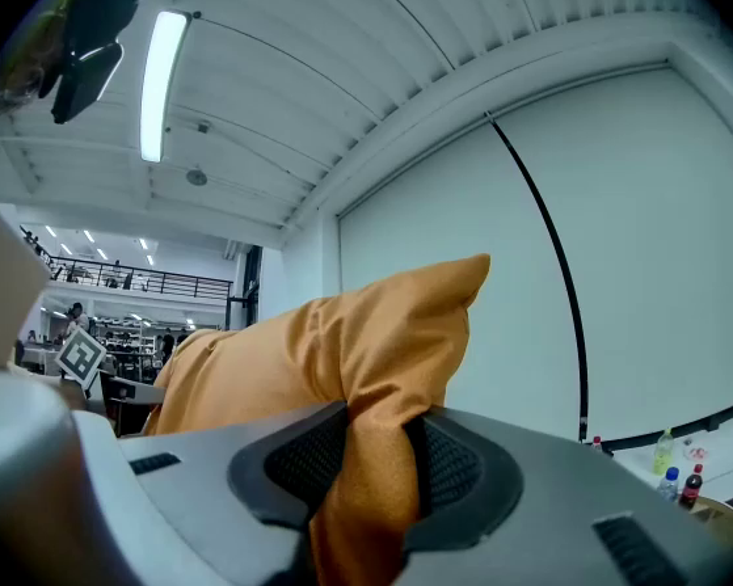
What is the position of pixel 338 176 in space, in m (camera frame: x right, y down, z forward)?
(-0.279, -1.159, 1.804)

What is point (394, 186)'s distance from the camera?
166.0cm

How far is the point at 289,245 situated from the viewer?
2.763 meters

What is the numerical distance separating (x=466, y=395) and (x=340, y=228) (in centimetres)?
200.6

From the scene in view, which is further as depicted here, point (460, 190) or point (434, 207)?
point (434, 207)

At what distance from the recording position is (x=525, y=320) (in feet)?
2.737

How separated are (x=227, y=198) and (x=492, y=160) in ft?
9.090

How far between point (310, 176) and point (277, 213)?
82.5cm

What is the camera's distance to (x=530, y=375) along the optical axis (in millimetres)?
766

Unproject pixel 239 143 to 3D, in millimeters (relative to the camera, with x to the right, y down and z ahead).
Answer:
(-1189, -1400, 1424)

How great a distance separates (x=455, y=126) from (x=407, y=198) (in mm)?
701

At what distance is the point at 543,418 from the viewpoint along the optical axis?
0.661m

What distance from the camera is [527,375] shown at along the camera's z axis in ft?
2.543

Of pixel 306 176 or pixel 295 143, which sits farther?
pixel 306 176

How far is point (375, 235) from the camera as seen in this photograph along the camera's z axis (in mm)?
1749

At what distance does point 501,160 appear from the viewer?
981 millimetres

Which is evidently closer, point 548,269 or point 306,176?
point 548,269

